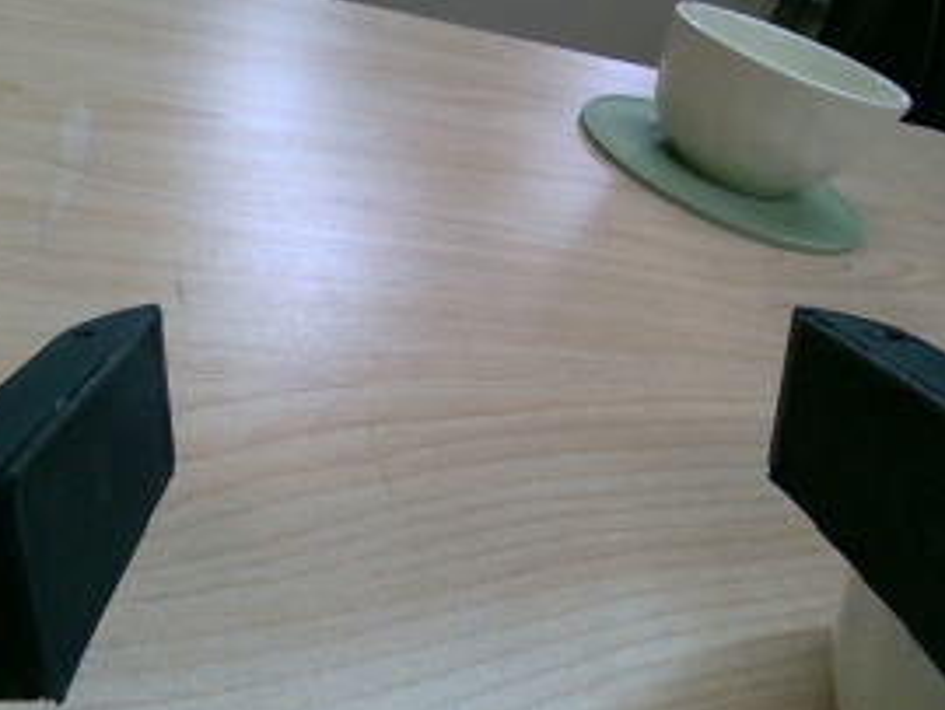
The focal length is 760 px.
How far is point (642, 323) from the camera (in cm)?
26.1
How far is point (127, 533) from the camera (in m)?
0.084
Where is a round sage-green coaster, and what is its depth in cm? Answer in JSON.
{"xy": [806, 222], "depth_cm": 37.7}
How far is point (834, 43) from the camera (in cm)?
147.0
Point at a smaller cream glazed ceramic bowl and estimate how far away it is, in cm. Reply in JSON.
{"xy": [775, 110], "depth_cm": 33.4}
